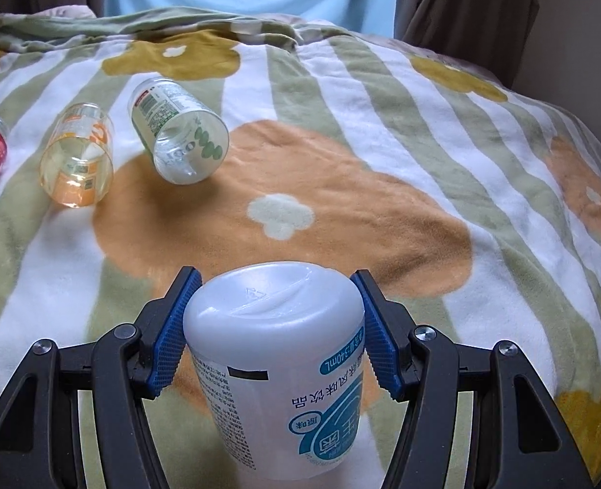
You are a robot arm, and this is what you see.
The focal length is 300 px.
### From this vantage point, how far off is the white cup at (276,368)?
Approximately 7.7 centimetres.

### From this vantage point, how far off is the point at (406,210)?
Approximately 22.8 centimetres.

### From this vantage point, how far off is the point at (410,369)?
Approximately 7.4 centimetres.

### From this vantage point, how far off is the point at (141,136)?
Approximately 20.6 centimetres.

